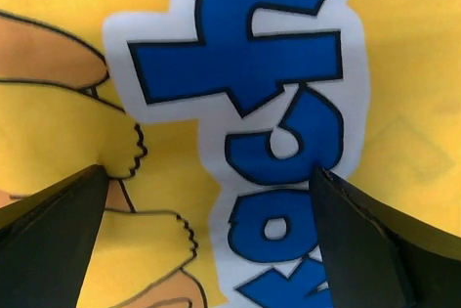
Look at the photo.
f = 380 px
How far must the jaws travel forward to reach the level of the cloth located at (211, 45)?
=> Around 0.016 m
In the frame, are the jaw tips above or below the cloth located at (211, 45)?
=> Below
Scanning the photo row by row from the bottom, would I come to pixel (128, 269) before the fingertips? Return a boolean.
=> True
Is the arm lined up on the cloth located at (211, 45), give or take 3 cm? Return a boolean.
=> False
